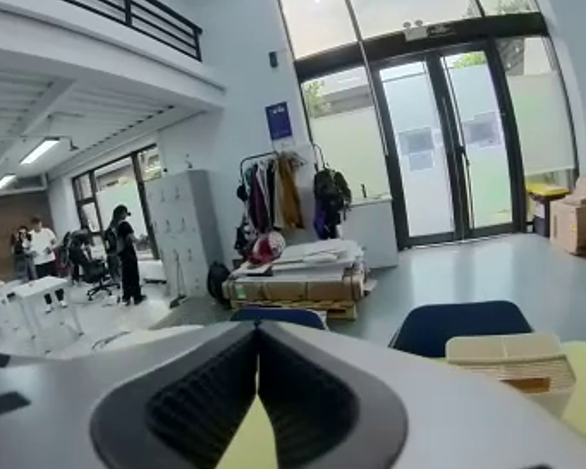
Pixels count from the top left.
The spot at column 334, row 97 lies at roughly 3.15 m from the camera.
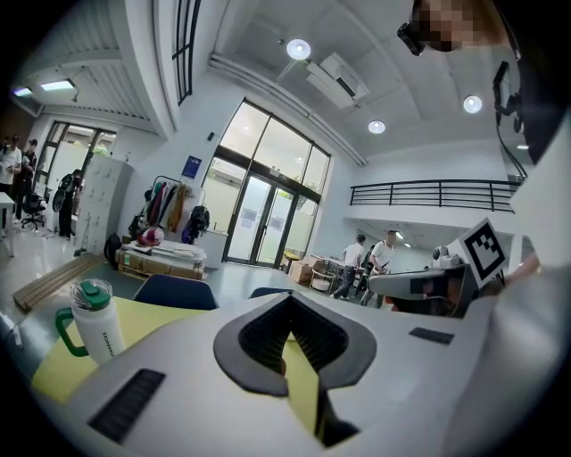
The spot at column 207, row 161 lies at roughly 2.57 m from the camera.
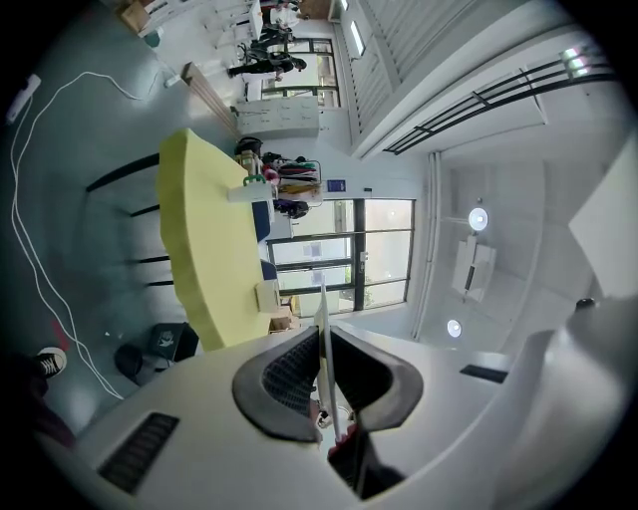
The spot at column 370, row 189 lies at roughly 3.68 m from the camera.
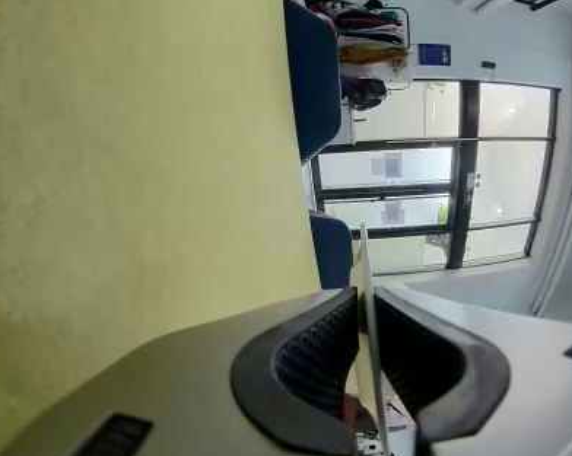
The spot at column 562, row 155 lies at roughly 1.69 m from the camera.
